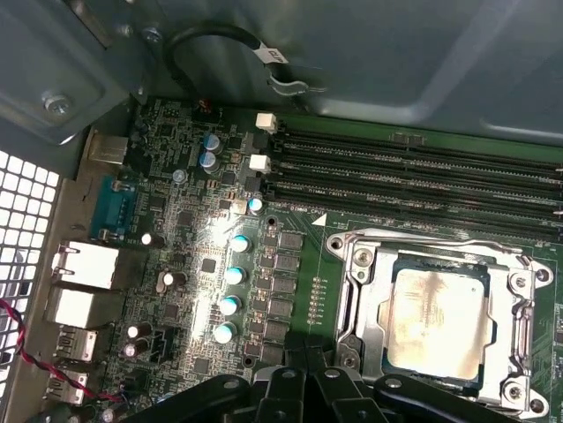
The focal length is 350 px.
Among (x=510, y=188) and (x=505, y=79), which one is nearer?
(x=505, y=79)

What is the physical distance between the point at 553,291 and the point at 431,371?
6.8 cm

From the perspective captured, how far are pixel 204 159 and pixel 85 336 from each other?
95 millimetres

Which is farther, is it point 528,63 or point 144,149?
point 144,149

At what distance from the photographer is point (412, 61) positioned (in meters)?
0.132

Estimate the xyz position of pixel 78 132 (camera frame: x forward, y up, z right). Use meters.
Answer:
(0.135, 0.031, -0.079)

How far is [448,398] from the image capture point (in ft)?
0.320

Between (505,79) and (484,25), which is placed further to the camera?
(505,79)

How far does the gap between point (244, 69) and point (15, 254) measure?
114 mm

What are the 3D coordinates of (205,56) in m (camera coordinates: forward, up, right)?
(0.145, 0.064, -0.032)

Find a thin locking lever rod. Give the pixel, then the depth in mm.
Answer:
[424,238], 162 mm

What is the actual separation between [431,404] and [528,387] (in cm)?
8.4

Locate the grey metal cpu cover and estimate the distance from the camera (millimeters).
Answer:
(359,299), 157 millimeters

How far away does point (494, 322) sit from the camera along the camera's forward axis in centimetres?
15.0

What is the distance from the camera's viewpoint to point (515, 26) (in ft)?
0.343

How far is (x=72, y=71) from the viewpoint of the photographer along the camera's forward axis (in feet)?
0.359

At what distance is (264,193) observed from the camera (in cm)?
16.3

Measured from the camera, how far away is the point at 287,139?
6.79 inches

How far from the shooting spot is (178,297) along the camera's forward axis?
167 millimetres
